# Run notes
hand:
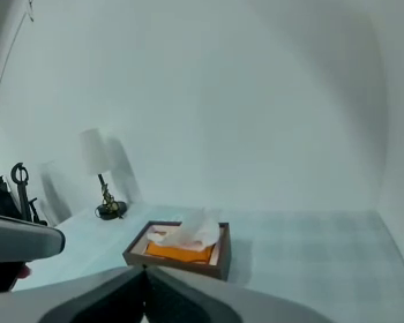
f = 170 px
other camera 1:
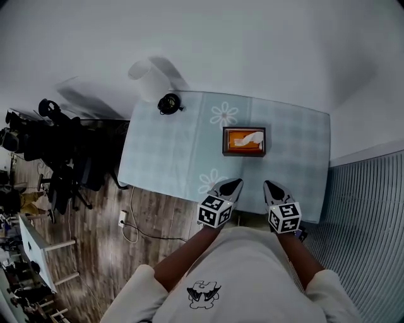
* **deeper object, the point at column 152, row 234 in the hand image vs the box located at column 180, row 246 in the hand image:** The point at column 152, row 234 in the hand image.
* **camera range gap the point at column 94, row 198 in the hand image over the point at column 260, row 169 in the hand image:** 37 centimetres.
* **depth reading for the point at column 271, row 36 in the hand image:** 40 centimetres.
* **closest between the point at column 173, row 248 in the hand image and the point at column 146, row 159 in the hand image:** The point at column 173, row 248 in the hand image.
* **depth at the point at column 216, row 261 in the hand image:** 28 centimetres.
